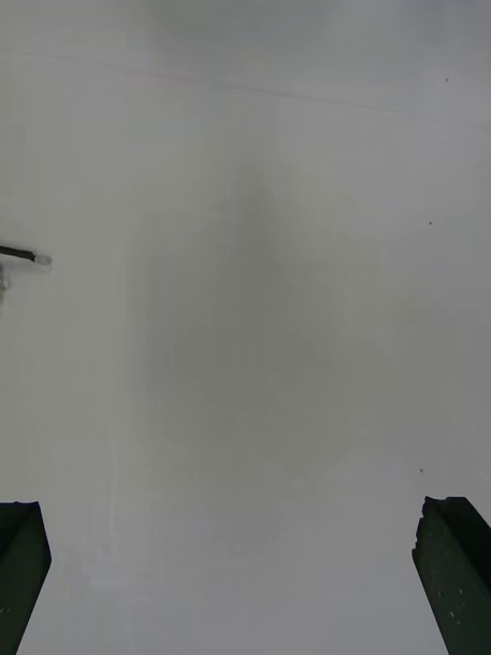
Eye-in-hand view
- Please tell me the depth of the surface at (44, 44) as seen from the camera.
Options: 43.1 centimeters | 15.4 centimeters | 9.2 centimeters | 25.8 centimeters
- 25.8 centimeters
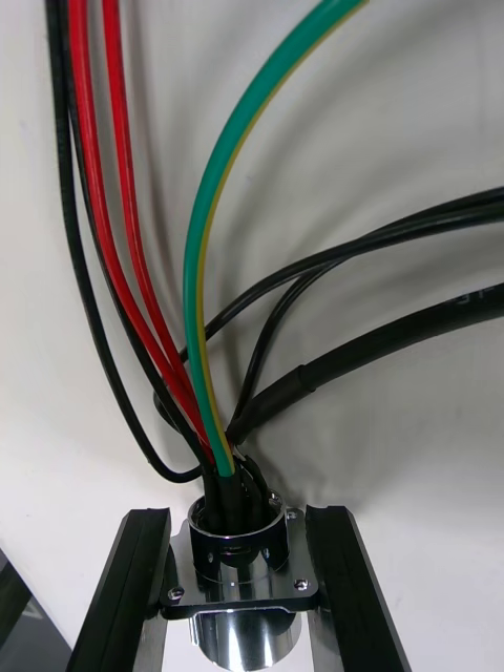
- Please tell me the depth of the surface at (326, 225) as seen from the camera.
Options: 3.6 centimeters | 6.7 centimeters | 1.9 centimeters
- 6.7 centimeters
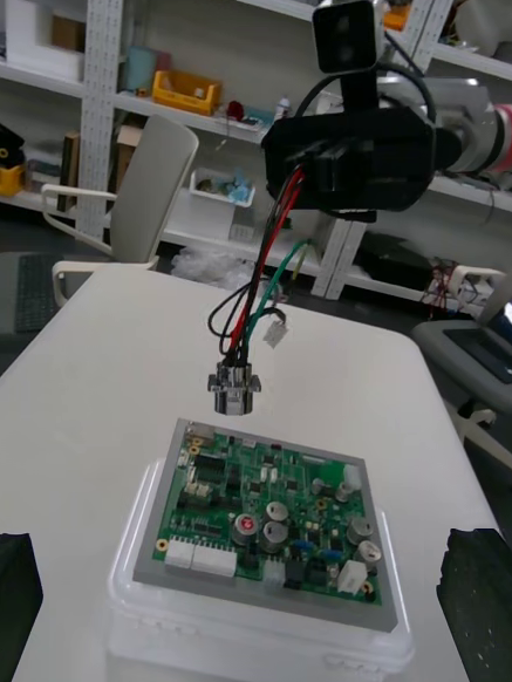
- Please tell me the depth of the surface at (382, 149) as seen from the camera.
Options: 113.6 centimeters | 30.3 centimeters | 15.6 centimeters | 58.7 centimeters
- 30.3 centimeters
